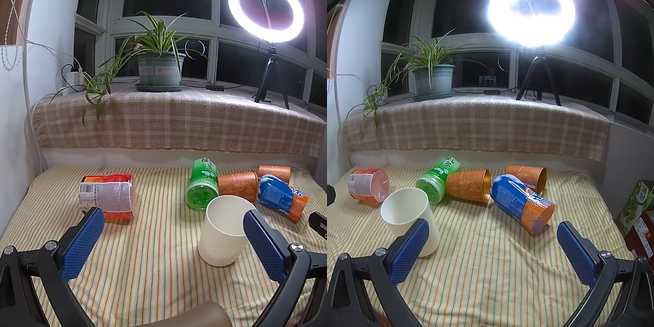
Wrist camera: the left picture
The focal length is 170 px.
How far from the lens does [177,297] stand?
18.1 centimetres

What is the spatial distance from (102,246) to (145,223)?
0.092 metres

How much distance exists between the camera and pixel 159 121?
0.399 meters

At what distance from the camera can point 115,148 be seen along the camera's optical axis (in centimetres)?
44.2

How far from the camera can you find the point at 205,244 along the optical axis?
21.3cm

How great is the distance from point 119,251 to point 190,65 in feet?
3.741

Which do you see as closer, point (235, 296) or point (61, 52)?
point (235, 296)

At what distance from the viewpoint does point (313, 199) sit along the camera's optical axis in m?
0.327

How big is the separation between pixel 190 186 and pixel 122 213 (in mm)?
133

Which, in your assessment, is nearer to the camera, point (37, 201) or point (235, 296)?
point (235, 296)

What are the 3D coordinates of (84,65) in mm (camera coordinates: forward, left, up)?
(786, 458, 552)

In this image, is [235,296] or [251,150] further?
[251,150]

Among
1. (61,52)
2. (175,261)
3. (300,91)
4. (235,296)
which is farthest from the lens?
(300,91)

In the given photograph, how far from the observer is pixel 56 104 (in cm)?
37.6

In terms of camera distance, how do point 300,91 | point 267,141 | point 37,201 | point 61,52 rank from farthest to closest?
point 300,91 → point 61,52 → point 267,141 → point 37,201

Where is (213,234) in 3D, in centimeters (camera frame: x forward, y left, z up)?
(19.1, -6.1, -8.7)

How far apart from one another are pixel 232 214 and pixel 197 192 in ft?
0.297

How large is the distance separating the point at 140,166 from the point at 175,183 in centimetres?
11.4

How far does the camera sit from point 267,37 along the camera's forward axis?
0.348 meters

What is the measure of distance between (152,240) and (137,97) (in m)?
0.306

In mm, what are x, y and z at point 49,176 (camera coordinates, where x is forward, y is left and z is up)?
(417, 332, -38)

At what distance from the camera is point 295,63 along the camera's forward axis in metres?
0.885

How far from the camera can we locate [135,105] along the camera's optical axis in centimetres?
38.1
